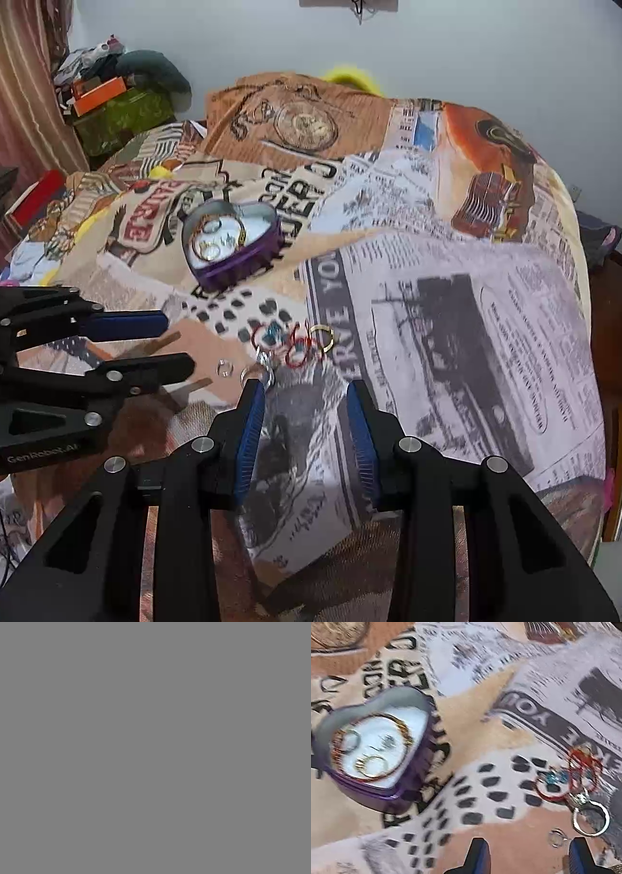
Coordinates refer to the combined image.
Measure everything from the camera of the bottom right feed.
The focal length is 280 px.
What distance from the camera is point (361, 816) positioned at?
0.643 feet

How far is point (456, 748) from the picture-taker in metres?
0.215

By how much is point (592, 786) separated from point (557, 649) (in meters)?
0.212

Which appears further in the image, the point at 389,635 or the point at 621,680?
the point at 389,635

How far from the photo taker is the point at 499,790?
157mm

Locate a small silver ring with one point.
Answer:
(557, 838)

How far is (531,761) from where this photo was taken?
0.171 meters

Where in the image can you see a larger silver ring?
(590,818)

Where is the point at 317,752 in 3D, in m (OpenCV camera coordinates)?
(-0.118, 0.001, 0.195)

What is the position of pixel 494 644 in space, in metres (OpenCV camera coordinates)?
(0.029, -0.127, 0.319)

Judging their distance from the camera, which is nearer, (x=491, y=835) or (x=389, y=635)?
(x=491, y=835)

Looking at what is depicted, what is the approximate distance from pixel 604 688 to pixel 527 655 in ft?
0.276

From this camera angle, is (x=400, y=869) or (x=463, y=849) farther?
(x=400, y=869)

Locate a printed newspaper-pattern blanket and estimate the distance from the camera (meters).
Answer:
[619, 703], 0.237 meters

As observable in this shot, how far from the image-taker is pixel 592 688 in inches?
9.57

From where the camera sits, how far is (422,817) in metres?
0.187

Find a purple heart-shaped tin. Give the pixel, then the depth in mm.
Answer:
(395,798), 178 mm

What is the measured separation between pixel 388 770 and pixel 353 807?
4.5 cm

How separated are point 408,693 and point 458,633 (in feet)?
0.575

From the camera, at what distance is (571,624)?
43.5cm

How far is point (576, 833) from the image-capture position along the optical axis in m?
0.135
